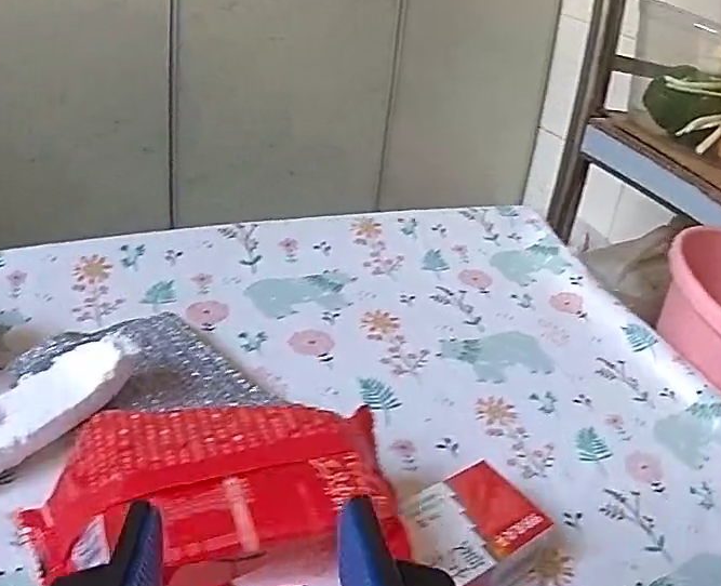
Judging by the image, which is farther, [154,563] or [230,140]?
[230,140]

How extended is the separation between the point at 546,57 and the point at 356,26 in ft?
1.48

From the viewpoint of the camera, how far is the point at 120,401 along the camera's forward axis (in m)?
0.26

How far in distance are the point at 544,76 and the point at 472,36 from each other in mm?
211

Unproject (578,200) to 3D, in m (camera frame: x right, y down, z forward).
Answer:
(0.276, -0.118, 0.804)

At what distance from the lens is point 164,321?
31.1 centimetres

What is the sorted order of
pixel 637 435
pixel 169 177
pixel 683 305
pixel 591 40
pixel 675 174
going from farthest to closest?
pixel 169 177 → pixel 591 40 → pixel 675 174 → pixel 683 305 → pixel 637 435

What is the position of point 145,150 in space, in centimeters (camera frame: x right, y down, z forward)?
(-33.0, -22.8, 99.2)

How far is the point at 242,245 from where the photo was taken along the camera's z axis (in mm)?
391

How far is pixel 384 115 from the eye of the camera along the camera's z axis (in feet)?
3.84

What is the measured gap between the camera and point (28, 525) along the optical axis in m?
0.20

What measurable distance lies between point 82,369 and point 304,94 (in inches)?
35.48

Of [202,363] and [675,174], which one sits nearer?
[202,363]

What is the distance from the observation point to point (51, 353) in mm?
276

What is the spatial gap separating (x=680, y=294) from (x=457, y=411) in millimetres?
193

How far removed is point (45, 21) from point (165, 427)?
827 millimetres

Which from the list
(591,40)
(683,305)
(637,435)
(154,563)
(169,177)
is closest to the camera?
(154,563)

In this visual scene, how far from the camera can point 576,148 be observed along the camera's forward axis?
2.516 feet

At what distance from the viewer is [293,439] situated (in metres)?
0.21

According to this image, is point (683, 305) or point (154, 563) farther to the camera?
point (683, 305)

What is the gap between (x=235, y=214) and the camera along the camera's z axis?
113.5cm

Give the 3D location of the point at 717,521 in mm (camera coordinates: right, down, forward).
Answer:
(169, 99, 264)

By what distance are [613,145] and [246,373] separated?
1.884 feet
